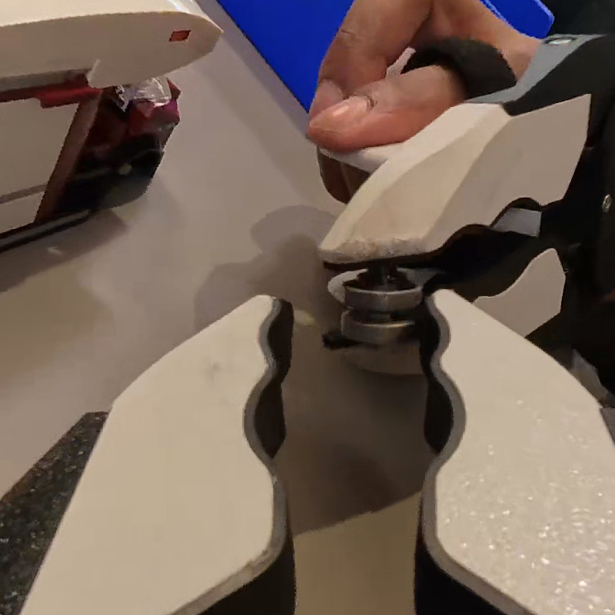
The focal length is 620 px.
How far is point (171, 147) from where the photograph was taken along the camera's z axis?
27.5 centimetres

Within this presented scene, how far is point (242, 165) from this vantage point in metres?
0.30

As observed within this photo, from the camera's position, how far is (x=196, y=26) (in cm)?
18.1

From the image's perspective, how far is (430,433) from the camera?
10.7cm
